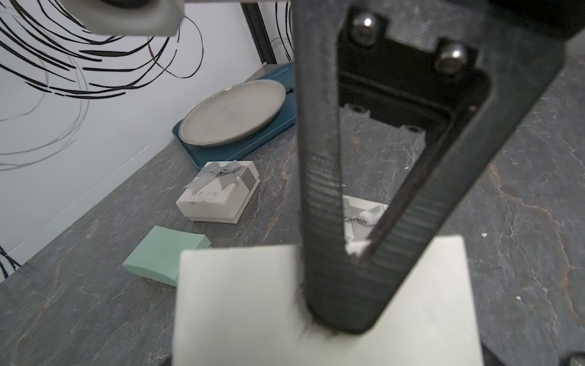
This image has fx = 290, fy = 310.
<question>does the spot at pixel (36, 281) exceed 98 centimetres in distance from the camera
Answer yes or no.</question>
<answer>No.</answer>
<question>does the grey bow at (220, 171) exceed 20 centimetres in distance from the camera
Answer yes or no.</question>
<answer>Yes.</answer>
<question>does the spot at pixel (198, 97) exceed 30 centimetres in distance from the camera
Answer yes or no.</question>
<answer>Yes.</answer>
<question>does the teal box at (165, 259) exceed 16 centimetres in distance from the camera
Answer yes or no.</question>
<answer>Yes.</answer>
<question>does the spot at pixel (36, 42) exceed 20 centimetres in distance from the camera
Answer yes or no.</question>
<answer>Yes.</answer>
<question>does the spot at pixel (485, 63) exceed 3 centimetres in distance from the camera
Answer yes or no.</question>
<answer>Yes.</answer>
